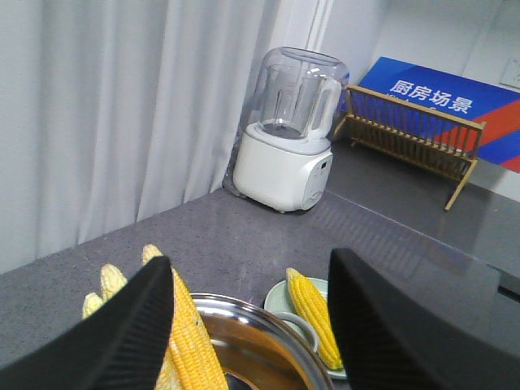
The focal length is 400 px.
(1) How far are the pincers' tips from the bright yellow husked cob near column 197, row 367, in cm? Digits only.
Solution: 33.0
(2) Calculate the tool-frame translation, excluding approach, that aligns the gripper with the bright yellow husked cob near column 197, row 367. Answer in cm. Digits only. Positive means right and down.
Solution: (-4.9, 25.4)
